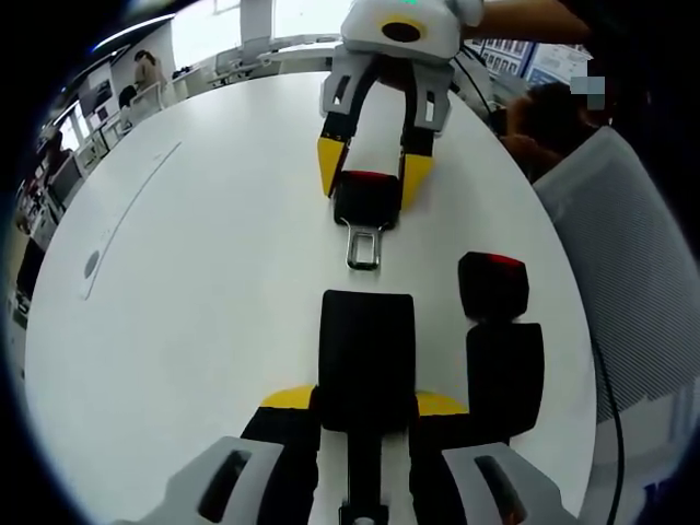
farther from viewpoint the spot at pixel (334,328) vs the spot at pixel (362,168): the spot at pixel (362,168)
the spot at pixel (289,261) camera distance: 6.6 in
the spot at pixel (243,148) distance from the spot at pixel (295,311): 9.2 in
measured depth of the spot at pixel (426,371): 5.5 in
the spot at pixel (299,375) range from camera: 5.2 in
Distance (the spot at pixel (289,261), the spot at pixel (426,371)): 4.9 in
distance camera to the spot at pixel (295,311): 5.9 in
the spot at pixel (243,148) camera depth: 9.3 in
